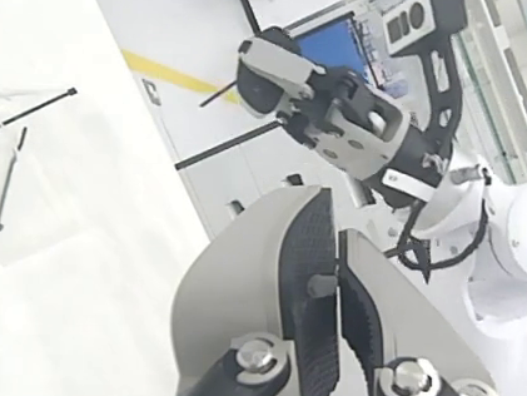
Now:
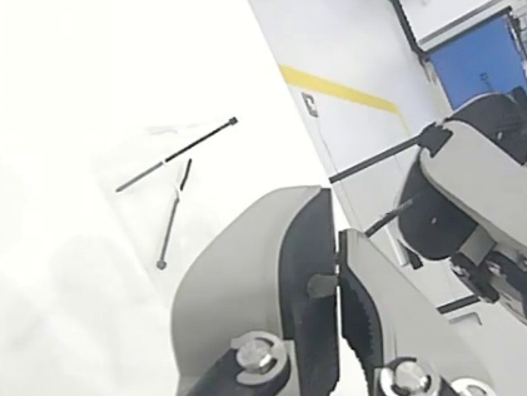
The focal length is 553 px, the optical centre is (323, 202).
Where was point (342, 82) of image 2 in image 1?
[186, 70]
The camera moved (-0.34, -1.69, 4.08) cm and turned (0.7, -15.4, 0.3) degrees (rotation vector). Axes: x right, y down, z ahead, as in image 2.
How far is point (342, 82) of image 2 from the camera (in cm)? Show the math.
Match in image 1: (186, 70)
Lens distortion: small
Without the rotation = (186, 70) rotated by (-0.7, 15.4, -0.3) degrees = (337, 81)
Shift in x = 337 - 342 = -5 px, too small to triangulate
Depth ~ 227.8 cm
